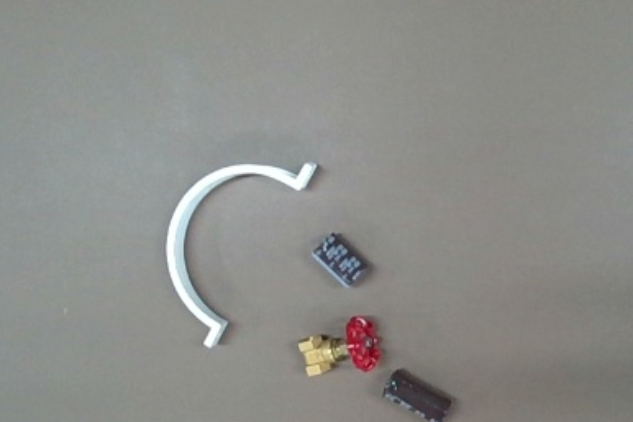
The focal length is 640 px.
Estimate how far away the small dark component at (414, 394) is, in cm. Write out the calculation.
Real span ~ 6.2 cm
Opposite edges: (389, 381), (447, 411)
Span in the image = sqrt((447 - 389)**2 + (411 - 381)**2) = 65 px
Depth = focal length * real span / span in the image = 640 * 6.2 / 65 = 61.0 cm
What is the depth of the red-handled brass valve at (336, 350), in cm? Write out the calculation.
Real span ~ 7.2 cm
Opposite edges: (305, 359), (378, 339)
Span in the image = sqrt((378 - 305)**2 + (359 - 339)**2) = 76 px
Depth = focal length * real span / span in the image = 640 * 7.2 / 76 = 60.6 cm
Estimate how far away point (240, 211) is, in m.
0.609
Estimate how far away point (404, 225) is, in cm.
60.5
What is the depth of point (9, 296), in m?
0.628
